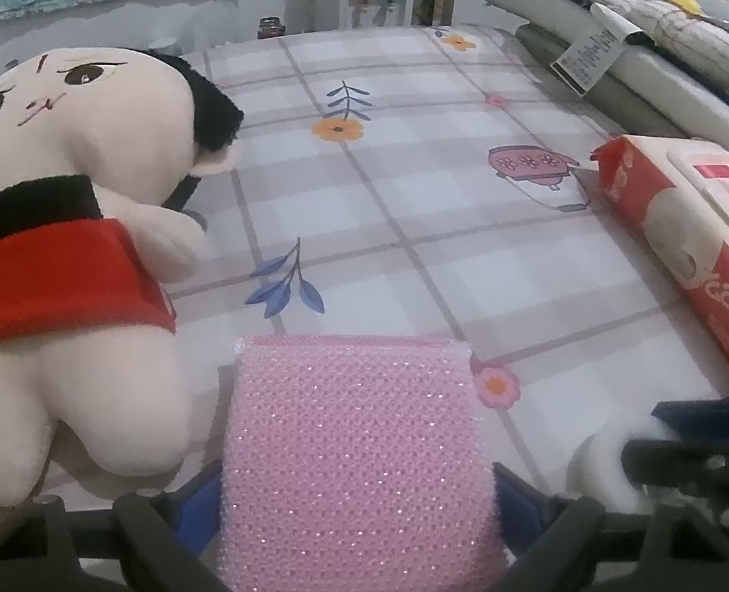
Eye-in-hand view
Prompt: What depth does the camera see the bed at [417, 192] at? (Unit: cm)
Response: Estimated at 26.6 cm.

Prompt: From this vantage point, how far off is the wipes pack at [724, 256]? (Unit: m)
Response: Its depth is about 0.193 m.

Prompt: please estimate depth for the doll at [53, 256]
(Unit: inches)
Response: Depth: 5.0 in.

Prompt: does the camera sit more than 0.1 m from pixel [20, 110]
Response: Yes.

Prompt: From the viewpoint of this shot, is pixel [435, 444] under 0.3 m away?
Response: Yes.

